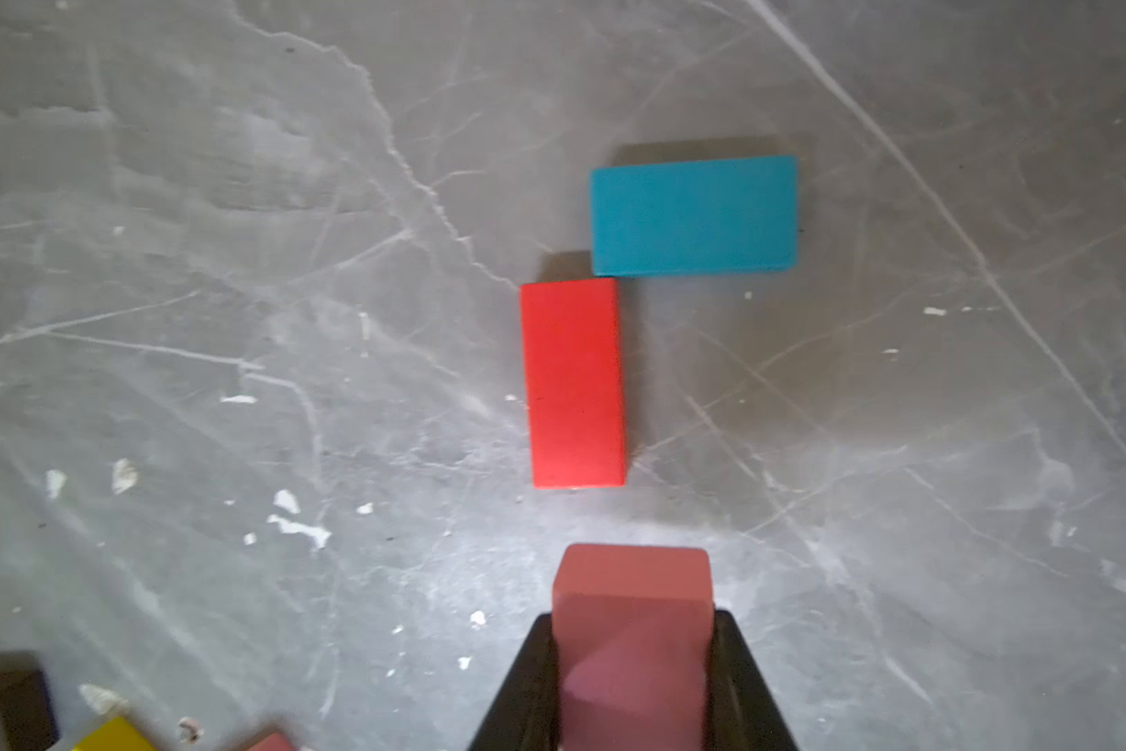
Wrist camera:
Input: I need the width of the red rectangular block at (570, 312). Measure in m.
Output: That'd be about 0.030 meters.
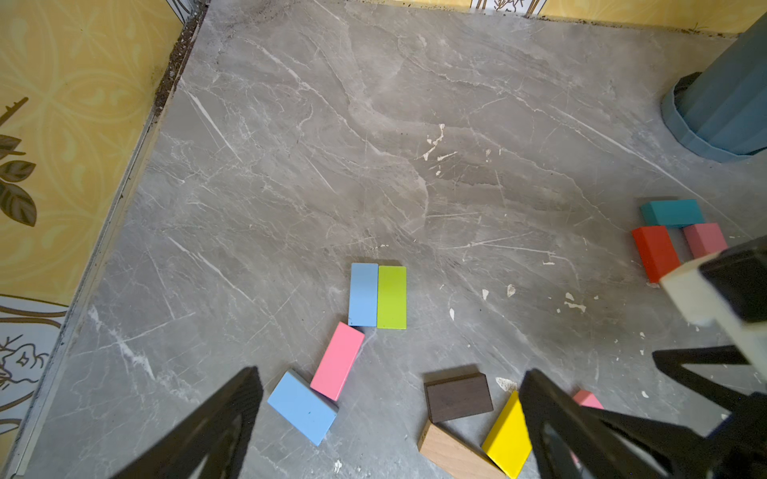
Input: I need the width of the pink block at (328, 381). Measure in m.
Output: That'd be about 0.028 meters.
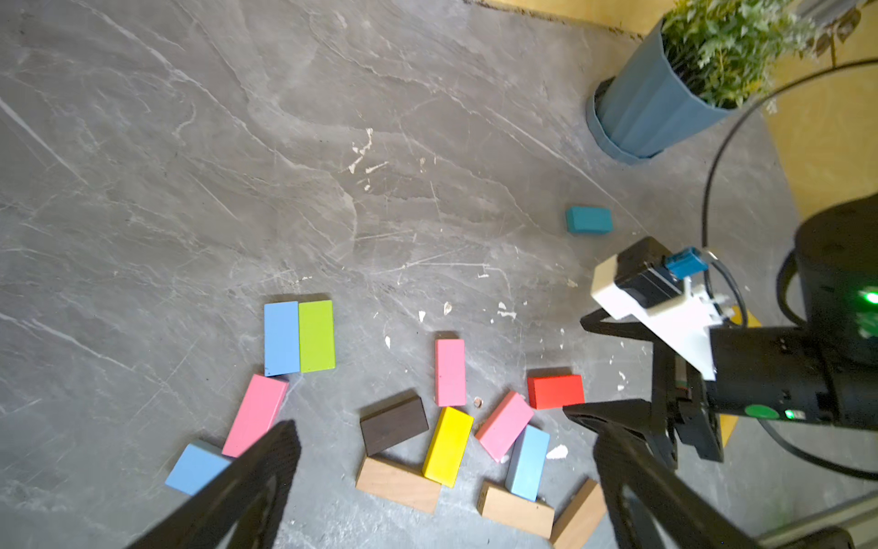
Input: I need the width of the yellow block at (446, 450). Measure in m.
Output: That'd be about 0.033 meters.
